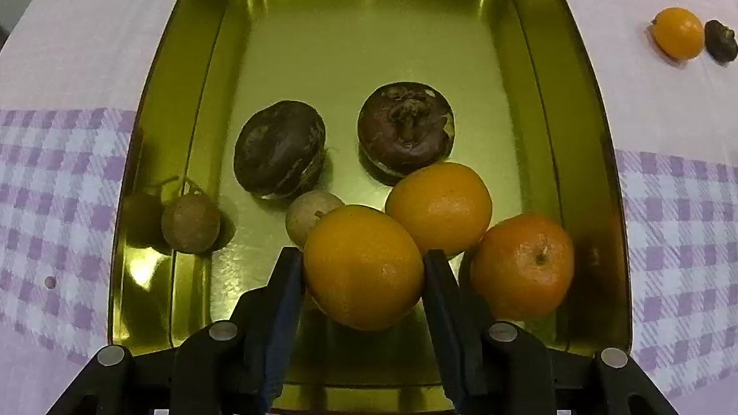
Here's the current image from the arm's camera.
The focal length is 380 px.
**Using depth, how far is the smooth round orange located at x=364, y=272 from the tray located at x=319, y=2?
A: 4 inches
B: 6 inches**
B

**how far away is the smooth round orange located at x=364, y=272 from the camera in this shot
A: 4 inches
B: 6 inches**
A

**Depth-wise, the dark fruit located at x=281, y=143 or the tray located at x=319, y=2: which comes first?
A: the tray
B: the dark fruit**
B

